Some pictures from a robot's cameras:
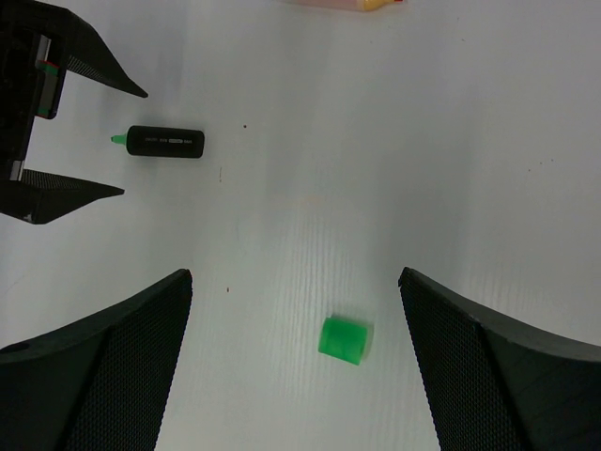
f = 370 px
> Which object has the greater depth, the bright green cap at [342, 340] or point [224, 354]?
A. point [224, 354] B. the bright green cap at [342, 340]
A
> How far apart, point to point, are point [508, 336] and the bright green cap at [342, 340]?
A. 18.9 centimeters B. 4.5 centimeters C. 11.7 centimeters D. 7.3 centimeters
A
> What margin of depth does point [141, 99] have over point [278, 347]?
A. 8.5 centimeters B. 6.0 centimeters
B
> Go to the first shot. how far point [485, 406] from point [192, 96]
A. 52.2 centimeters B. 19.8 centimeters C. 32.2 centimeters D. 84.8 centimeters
C
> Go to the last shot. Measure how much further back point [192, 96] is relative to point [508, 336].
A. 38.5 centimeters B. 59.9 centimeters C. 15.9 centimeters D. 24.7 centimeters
D
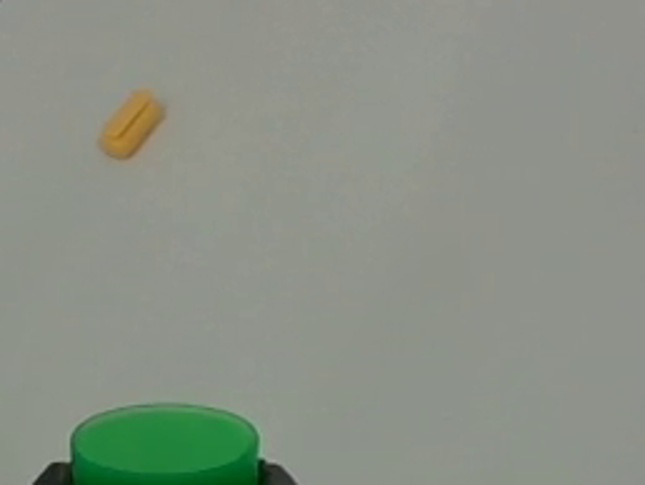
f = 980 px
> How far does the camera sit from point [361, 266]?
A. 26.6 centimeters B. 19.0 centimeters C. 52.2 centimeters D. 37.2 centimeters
C
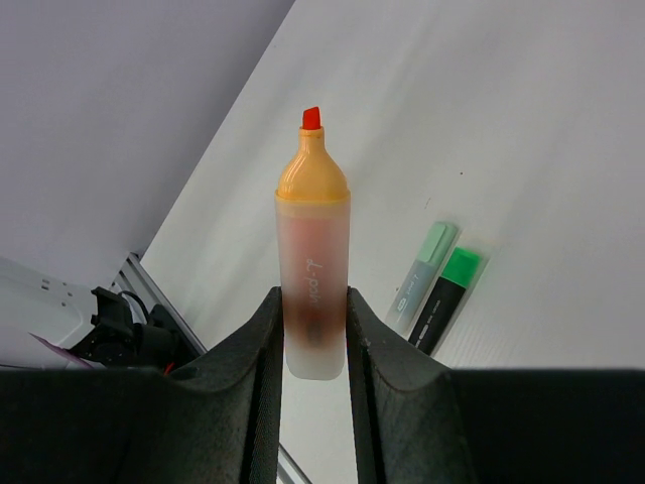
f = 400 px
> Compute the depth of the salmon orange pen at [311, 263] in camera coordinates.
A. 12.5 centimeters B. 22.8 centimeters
A
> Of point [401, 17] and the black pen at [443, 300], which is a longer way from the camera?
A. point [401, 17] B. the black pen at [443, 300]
A
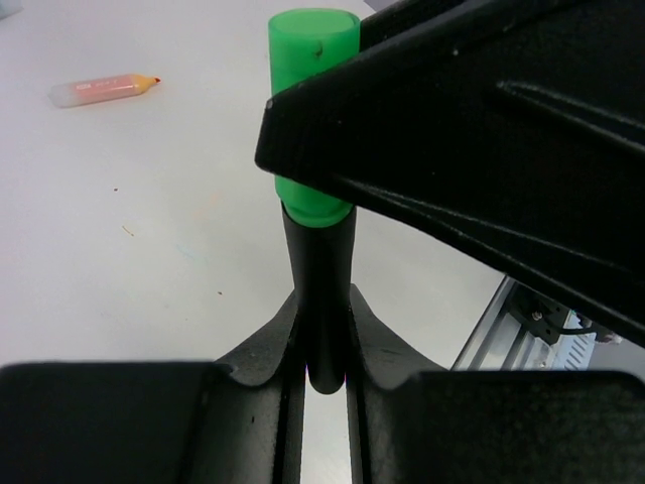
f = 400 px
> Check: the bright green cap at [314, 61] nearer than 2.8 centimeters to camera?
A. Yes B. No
B
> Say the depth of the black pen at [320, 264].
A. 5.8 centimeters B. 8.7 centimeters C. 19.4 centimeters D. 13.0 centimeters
B
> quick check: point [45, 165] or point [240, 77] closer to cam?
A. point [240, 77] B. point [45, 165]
B
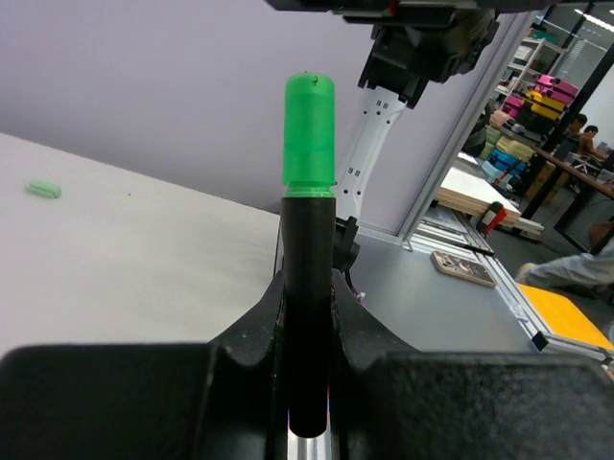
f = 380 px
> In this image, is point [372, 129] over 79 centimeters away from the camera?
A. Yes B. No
B
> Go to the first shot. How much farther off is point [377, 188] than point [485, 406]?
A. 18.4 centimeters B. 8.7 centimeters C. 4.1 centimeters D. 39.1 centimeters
A
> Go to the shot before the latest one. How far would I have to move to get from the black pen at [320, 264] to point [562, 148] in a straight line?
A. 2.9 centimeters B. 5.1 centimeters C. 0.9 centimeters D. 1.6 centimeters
B
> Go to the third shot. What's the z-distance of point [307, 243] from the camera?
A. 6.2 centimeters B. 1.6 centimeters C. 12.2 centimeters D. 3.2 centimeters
C
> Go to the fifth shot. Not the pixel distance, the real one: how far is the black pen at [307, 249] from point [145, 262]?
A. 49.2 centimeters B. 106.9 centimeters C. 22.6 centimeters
A
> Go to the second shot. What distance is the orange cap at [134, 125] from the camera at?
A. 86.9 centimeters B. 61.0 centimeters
B
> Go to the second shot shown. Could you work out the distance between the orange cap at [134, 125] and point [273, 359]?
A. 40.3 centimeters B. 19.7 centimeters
B
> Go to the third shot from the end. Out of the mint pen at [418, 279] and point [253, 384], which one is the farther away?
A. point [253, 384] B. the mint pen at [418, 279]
B
